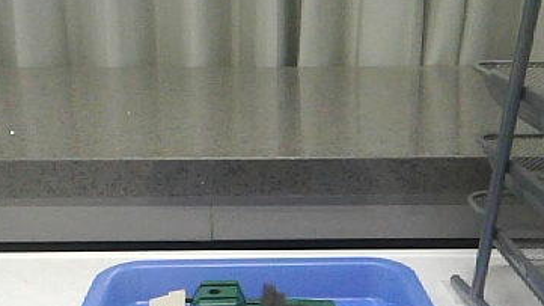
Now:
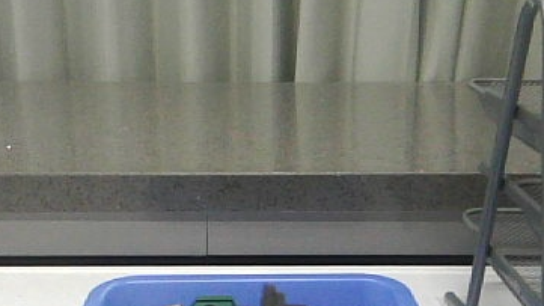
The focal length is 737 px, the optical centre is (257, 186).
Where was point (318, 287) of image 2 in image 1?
[324, 271]
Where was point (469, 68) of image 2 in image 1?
[473, 53]
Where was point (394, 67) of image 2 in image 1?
[397, 51]
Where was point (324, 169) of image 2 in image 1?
[329, 153]
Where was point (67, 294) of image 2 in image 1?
[72, 279]
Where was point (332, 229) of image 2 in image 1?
[337, 214]
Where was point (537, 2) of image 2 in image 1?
out of view
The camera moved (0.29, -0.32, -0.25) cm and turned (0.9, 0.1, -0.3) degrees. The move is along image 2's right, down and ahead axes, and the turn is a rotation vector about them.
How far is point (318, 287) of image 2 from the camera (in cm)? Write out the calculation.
Match in image 1: (324, 271)
Lens distortion: small
With the camera's turn undone = (324, 271) rotated by (-0.9, -0.1, 0.3) degrees = (322, 283)
Parallax in x = 322 - 318 = 4 px, too small to triangulate
Depth ≈ 62.6 cm
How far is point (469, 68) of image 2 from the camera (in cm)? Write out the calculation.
Match in image 1: (473, 53)
Lens distortion: small
With the camera's turn undone = (473, 53) rotated by (-0.9, -0.1, 0.3) degrees = (472, 66)
Parallax in x = 472 - 469 = 3 px, too small to triangulate
Depth ≈ 130.6 cm
